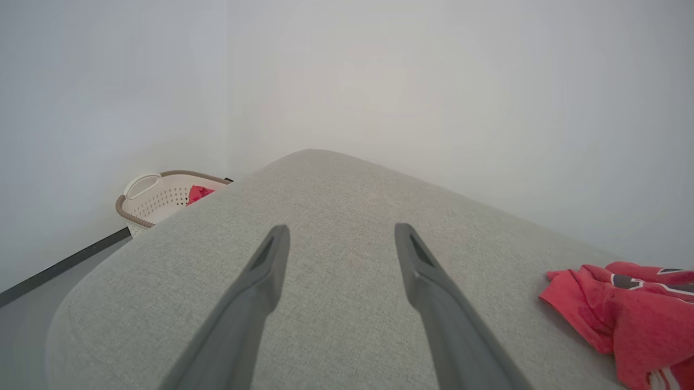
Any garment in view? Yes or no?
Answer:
Yes.
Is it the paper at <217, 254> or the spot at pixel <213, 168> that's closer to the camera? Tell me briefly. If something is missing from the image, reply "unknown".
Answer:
unknown
